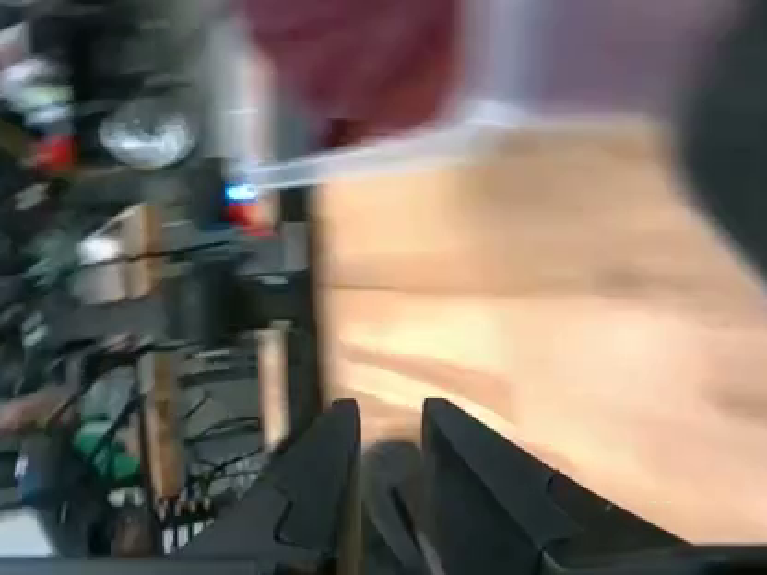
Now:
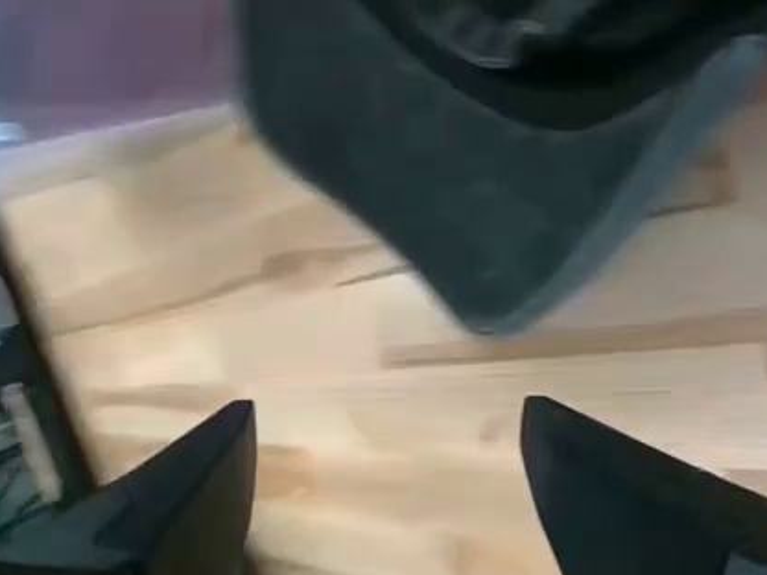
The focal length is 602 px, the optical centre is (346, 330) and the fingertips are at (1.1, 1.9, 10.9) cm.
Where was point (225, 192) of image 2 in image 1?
[576, 199]
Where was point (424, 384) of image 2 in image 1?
[755, 436]
